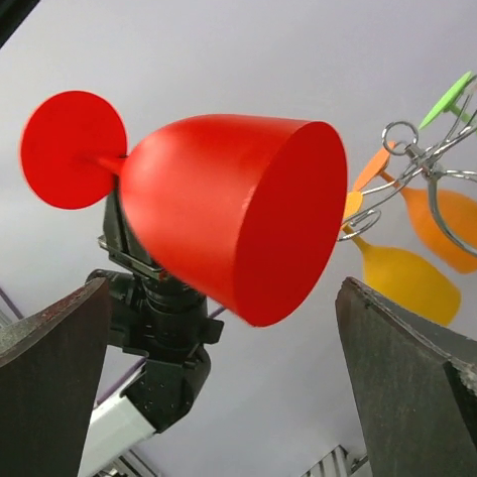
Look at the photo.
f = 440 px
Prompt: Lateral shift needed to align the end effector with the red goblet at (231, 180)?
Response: Right: 0.1 inches

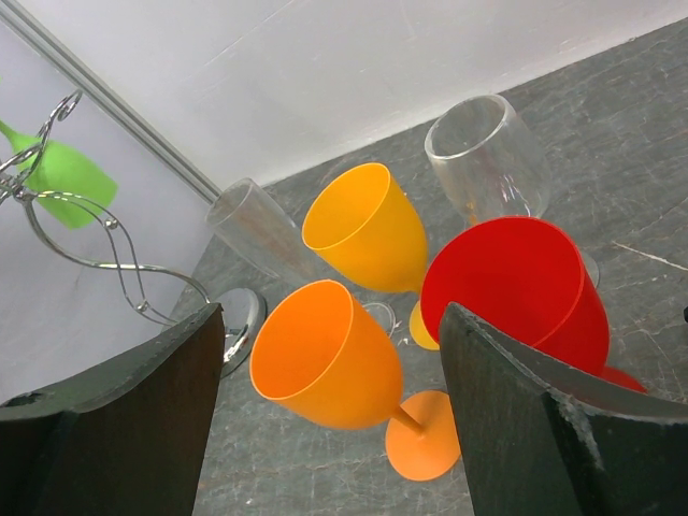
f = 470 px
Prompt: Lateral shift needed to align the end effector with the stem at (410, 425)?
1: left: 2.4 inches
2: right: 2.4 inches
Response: 2

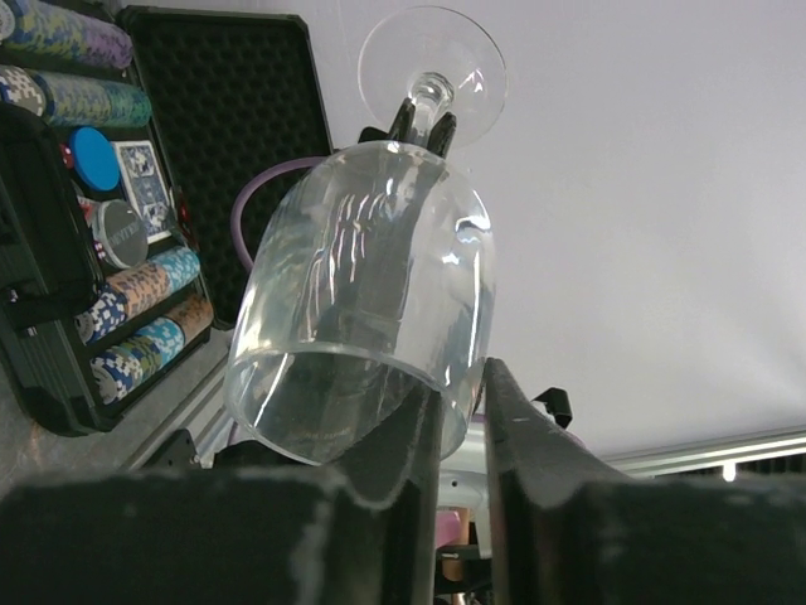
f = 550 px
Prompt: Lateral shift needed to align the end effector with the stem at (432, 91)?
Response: Left: 0.6 inches

